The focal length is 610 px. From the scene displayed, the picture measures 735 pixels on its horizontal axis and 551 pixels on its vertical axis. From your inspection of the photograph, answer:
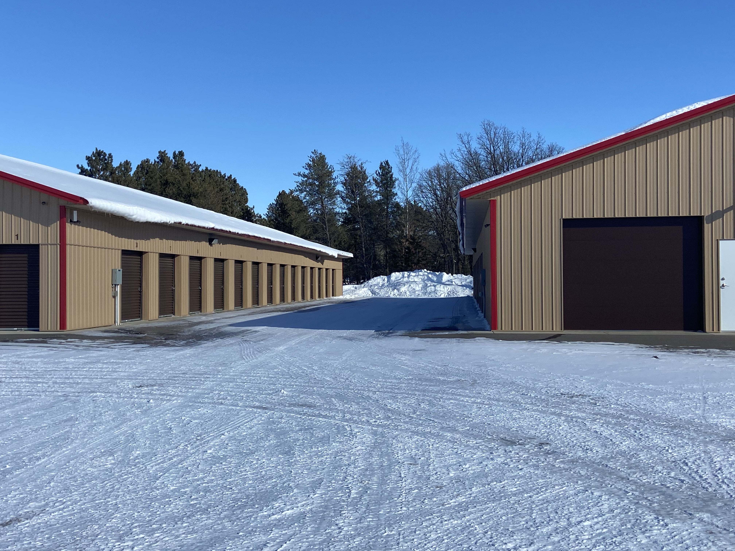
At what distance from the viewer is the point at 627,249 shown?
48.4 feet

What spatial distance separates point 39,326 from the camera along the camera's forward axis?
53.3 feet

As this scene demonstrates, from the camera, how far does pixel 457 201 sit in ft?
66.1

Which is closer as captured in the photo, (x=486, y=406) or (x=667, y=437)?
(x=667, y=437)

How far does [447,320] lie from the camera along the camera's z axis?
19656 millimetres

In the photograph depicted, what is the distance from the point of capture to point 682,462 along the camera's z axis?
4.81 meters

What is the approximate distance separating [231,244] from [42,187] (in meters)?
11.7

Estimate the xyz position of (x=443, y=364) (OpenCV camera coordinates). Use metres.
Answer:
(1.27, 1.48, 10.24)

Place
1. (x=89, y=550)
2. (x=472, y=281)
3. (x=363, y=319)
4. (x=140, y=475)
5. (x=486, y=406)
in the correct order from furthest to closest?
(x=472, y=281), (x=363, y=319), (x=486, y=406), (x=140, y=475), (x=89, y=550)

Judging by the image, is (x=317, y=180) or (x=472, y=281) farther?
(x=317, y=180)

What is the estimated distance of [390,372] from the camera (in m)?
9.41

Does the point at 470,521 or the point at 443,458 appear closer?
the point at 470,521

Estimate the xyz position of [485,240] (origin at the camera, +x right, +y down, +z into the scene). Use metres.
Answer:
(3.73, -1.11, 19.38)

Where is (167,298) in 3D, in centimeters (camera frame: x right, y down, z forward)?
(-705, 81, 2169)

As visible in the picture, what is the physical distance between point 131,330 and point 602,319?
1219 centimetres

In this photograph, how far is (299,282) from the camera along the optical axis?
125 feet

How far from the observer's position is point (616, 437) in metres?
5.56

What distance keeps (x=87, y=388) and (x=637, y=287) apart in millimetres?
12241

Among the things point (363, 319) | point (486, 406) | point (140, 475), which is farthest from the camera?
point (363, 319)

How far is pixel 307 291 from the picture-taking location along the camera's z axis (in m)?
40.1

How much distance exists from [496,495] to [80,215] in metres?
15.3

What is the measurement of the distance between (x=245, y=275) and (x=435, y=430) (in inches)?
939

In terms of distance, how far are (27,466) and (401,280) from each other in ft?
151
